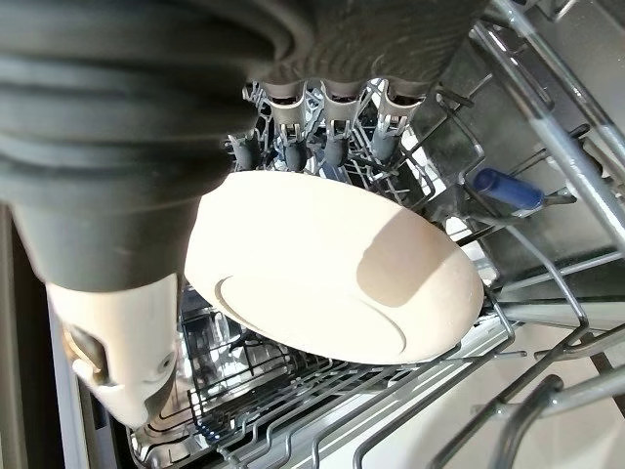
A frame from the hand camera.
Point (388,139) appears at a camera distance of 0.14m.
The camera's distance to point (592,154) is greater than its distance to point (84,277) by 0.07m.
The distance from the camera to point (461,287) is 0.12m.
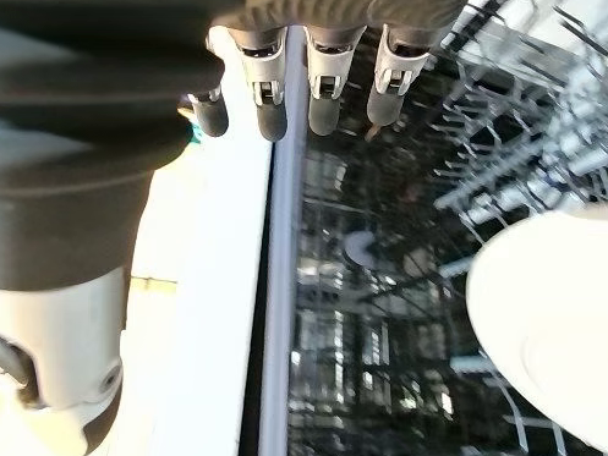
Point (292,210) appears at a camera distance of 0.24m.
The camera's distance to point (255,54) is greater than its distance to point (445,9) by 0.04m.
The distance from the camera to point (116,317) is 0.07m.
